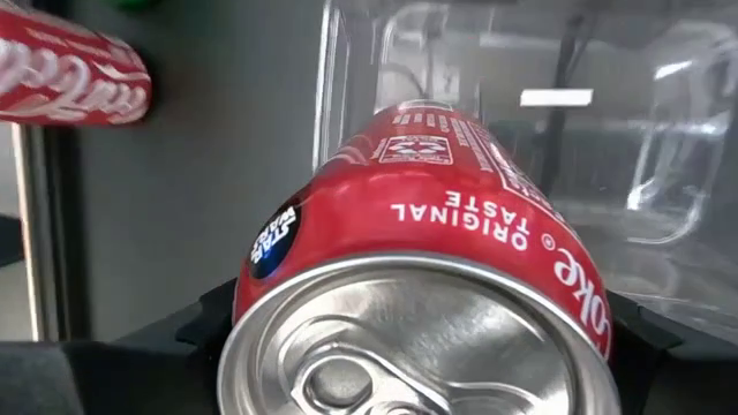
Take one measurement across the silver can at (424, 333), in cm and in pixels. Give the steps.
Physical size ~ 5.3 cm
Edge pixels: (232, 333), (585, 333)
Size in the image = 585 - 232 = 353 px
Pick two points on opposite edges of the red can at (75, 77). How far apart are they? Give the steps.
Physical size ~ 5.8 cm
Edge pixels: (75, 25), (75, 123)
Size in the image = 123 - 25 = 98 px
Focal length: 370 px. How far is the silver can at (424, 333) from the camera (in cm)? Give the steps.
Distance = focal length * physical size / size in the image = 370 * 5.3 / 353 = 5.6 cm
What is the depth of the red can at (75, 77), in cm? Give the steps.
Distance = focal length * physical size / size in the image = 370 * 5.8 / 98 = 21.9 cm
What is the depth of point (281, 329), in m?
0.06
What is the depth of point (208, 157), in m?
0.29
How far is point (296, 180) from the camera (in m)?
0.28
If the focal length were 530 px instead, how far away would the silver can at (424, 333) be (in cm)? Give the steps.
Distance = focal length * physical size / size in the image = 530 * 5.3 / 353 = 8.0 cm
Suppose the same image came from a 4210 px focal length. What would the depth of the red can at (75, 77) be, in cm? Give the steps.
Distance = focal length * physical size / size in the image = 4210 * 5.8 / 98 = 249.2 cm
